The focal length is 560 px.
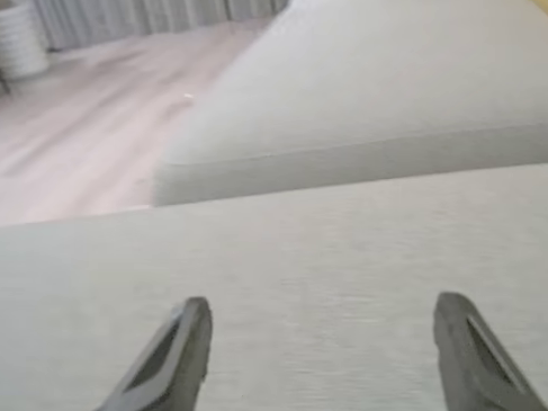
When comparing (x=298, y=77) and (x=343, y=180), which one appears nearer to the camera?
(x=343, y=180)

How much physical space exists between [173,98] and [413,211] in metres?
2.066

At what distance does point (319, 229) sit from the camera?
348mm

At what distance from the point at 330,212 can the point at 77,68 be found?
10.927 ft

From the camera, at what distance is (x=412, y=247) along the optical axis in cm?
30.7

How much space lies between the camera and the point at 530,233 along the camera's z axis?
299 millimetres

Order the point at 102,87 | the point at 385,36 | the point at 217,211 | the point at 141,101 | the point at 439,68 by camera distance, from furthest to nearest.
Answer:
the point at 102,87 > the point at 141,101 > the point at 385,36 > the point at 439,68 > the point at 217,211

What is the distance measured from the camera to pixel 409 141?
57.7cm

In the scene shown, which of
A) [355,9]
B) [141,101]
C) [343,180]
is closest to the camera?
[343,180]

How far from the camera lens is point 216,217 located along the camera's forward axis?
40.1cm

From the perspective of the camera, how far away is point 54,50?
163.68 inches

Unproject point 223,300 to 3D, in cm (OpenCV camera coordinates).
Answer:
(-2.7, 5.1, 29.5)

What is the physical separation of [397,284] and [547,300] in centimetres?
7.1

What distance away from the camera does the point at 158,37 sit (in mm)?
3781

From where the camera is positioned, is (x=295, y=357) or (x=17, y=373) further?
(x=17, y=373)

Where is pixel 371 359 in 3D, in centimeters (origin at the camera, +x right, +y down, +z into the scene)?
(4.2, 6.7, 23.2)

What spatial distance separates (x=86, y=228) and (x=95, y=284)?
0.359 feet

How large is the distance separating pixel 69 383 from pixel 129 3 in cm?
402.5

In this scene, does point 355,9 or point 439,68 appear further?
point 355,9

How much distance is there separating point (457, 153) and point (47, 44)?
163.61 inches

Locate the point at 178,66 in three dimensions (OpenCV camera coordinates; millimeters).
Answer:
(-458, -662, 2814)

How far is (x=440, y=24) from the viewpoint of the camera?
87.0 centimetres

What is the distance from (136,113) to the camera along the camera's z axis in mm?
2238
